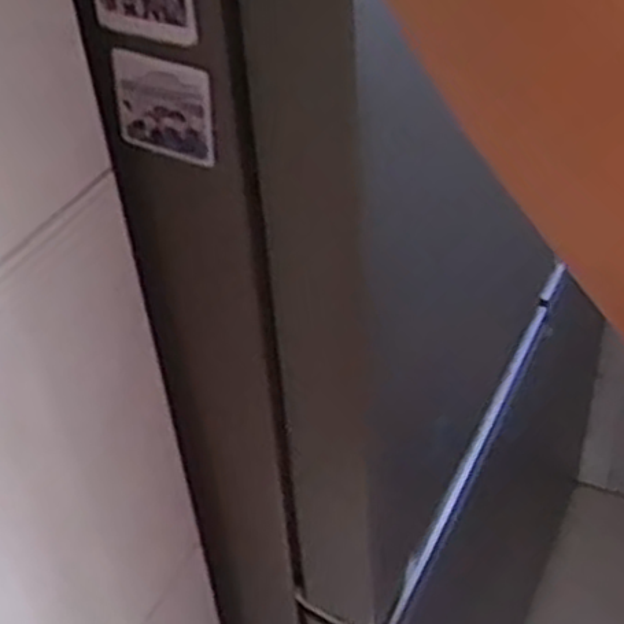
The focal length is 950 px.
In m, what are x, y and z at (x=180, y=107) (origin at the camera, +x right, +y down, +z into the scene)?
(-0.060, -0.093, 0.424)

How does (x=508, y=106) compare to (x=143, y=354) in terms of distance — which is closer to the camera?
(x=508, y=106)

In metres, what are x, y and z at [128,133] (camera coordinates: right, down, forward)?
(-0.087, -0.085, 0.446)

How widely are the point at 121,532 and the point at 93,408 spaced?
97mm

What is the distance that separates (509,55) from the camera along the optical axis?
0.212m

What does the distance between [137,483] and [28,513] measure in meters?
0.094

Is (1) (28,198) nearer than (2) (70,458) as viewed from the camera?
Yes

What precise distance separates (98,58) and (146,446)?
0.234 metres

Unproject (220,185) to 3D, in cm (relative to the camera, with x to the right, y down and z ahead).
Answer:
(-4.4, -6.0, 45.0)

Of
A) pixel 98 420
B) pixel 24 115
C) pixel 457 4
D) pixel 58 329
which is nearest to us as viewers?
pixel 457 4

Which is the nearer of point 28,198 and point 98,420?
point 28,198

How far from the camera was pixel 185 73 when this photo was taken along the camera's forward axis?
1.345 feet

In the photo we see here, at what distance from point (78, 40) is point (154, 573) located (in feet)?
1.118

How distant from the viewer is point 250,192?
0.440 m

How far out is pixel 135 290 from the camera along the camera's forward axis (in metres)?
0.502

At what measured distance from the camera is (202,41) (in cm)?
39.6

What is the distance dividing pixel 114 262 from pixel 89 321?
32 mm

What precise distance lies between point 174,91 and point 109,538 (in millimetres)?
267

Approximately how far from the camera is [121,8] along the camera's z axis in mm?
402

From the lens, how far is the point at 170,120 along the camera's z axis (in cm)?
43.1

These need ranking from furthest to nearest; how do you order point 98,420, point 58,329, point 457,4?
point 98,420 → point 58,329 → point 457,4

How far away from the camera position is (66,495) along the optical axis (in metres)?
0.501

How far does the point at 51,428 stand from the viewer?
0.471 meters
